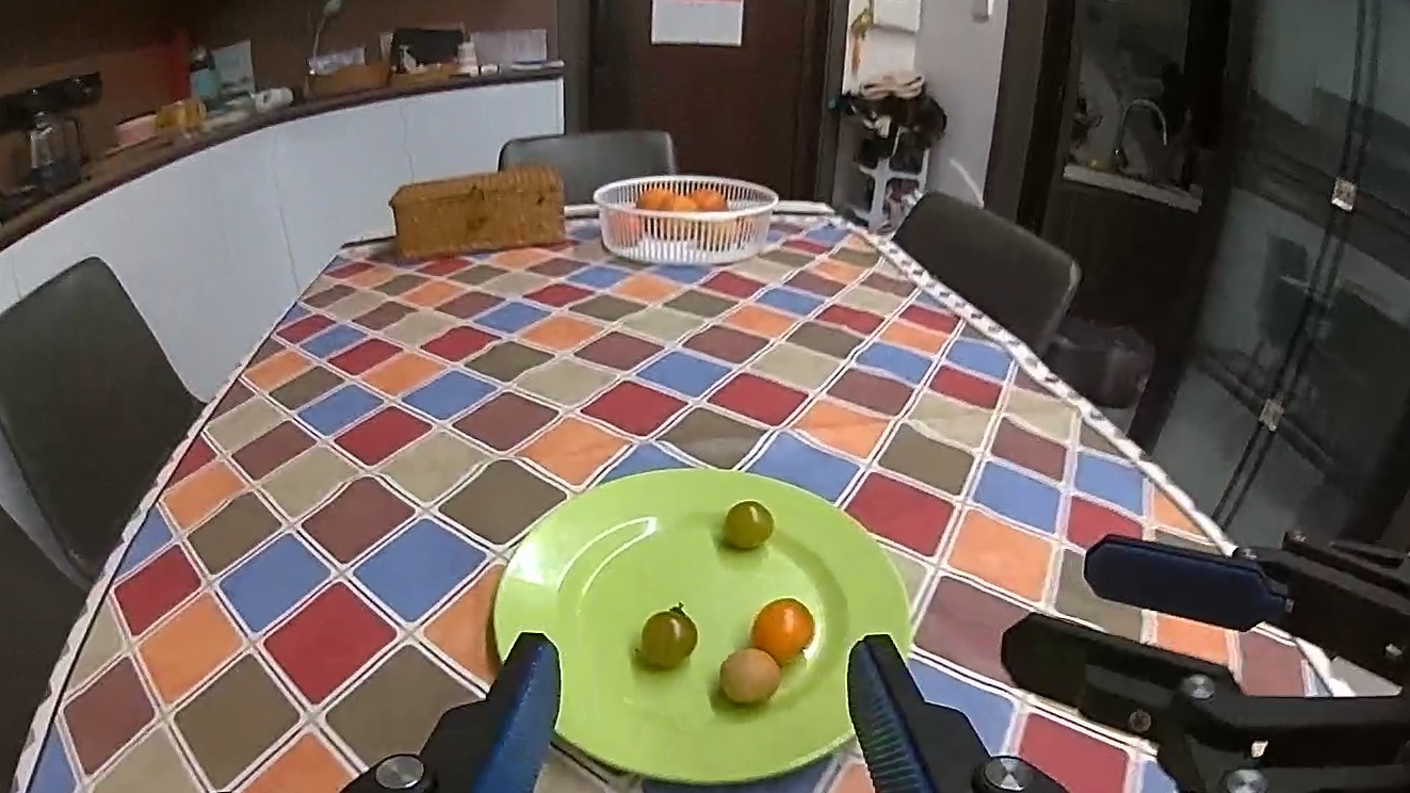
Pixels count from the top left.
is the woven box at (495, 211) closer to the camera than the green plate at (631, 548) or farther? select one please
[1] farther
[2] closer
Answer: 1
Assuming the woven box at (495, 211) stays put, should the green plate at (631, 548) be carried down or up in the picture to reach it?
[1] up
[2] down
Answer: 1
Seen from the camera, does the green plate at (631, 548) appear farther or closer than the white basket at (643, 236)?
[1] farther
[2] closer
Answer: 2
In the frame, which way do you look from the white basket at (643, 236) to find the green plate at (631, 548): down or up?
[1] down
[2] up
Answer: 1
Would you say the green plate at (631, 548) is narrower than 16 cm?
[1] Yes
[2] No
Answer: 2
